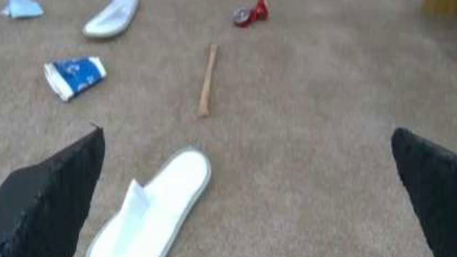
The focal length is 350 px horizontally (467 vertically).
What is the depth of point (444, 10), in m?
1.200
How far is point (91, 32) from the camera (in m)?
0.916
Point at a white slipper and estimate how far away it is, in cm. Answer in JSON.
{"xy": [127, 251], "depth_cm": 51.4}
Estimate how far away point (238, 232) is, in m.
0.582
